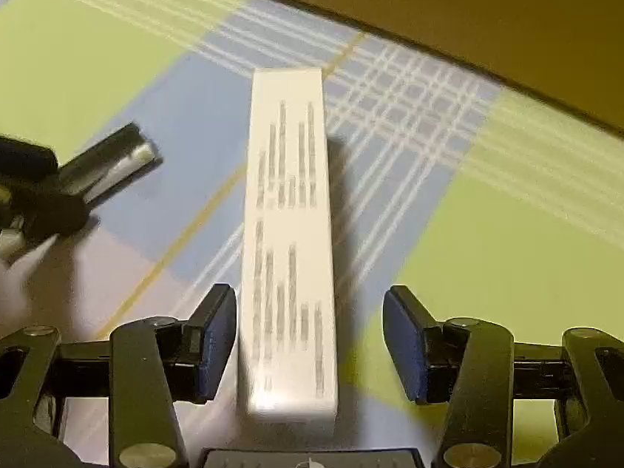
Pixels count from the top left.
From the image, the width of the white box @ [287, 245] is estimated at 0.02 meters.
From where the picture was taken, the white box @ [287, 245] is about 0.14 meters away.
